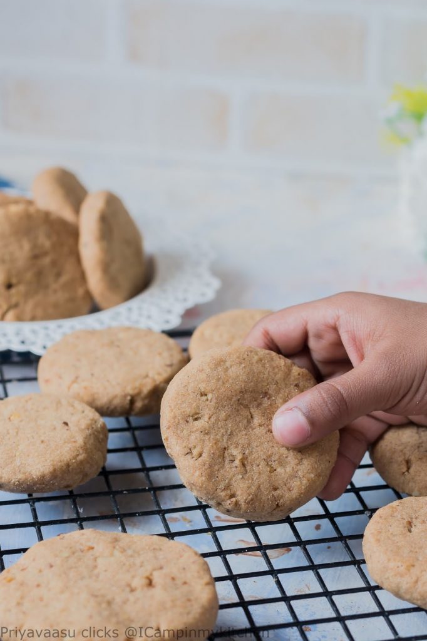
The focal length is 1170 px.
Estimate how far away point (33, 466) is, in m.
0.424
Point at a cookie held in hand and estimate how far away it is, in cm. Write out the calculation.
Pixel: (242, 434)
Edges: (195, 358), (290, 512)
Apparent span = √((290 − 195)² + (512 − 358)²) = 181 px
Physical span ≈ 6.5 cm
Distance = focal length × physical span / apparent span = 1170 × 6.5 / 181 = 42.0 cm
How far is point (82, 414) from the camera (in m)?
0.454
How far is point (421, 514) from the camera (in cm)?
41.2
